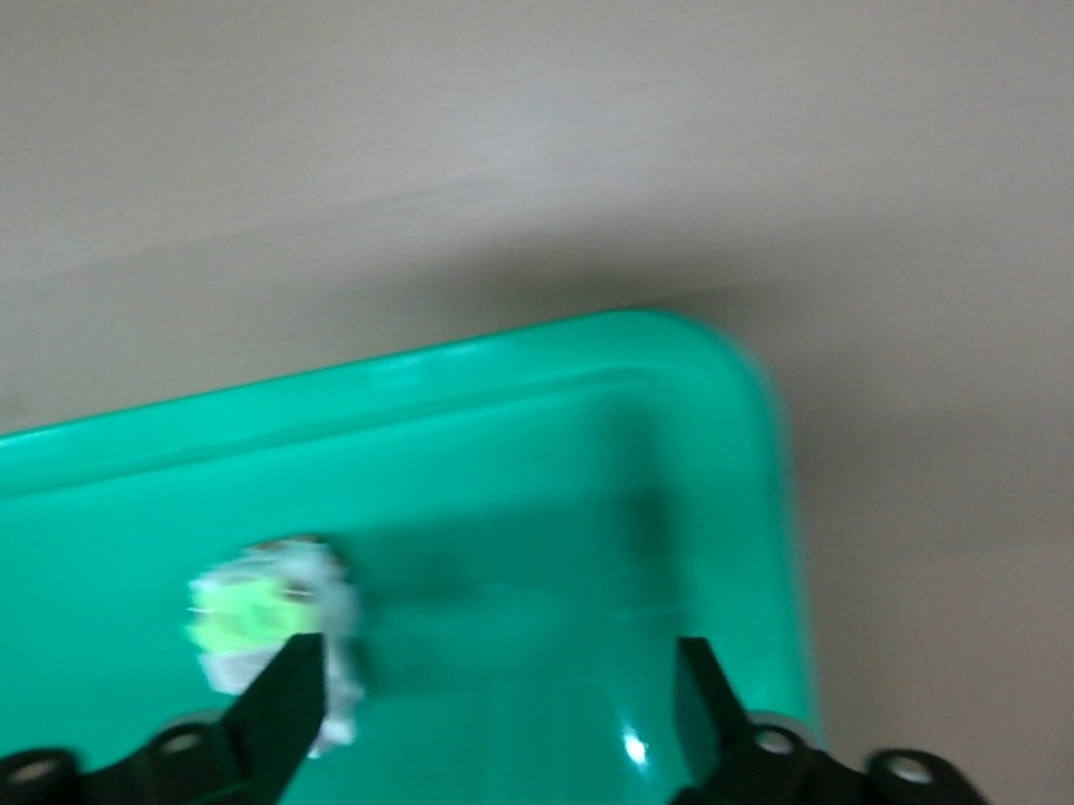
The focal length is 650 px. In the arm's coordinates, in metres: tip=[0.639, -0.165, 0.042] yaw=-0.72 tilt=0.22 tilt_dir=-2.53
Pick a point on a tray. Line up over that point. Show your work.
Tray: at (554, 505)
Where the gripper would land: (518, 557)
Gap right in the image ≈ 0.012 m
Gap up in the image ≈ 0.018 m
Image right, in the arm's axes = (cos(yaw), sin(yaw)) = (cos(-0.72), sin(-0.72)) = (0.752, -0.659)
Image up, in the arm's axes = (-sin(yaw), cos(yaw)) = (0.659, 0.752)
Move = gap right × image right + gap up × image up = 0.012 × (0.752, -0.659) + 0.018 × (0.659, 0.752) = (0.021, 0.006) m
Target = tip + move = (0.639, -0.165) + (0.021, 0.006) = (0.660, -0.159) m
Length of the move = √(0.021² + 0.006²) = 0.022 m
Lined up before moving (within 0.02 m)? 0.022 ≥ 0.02, so no
